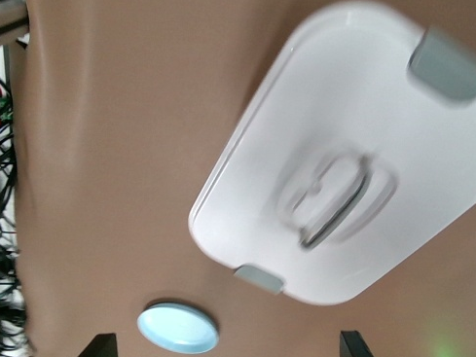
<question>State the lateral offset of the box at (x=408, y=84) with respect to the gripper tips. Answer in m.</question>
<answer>right by 0.138</answer>
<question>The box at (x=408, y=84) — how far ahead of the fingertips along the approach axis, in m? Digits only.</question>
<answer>0.155</answer>
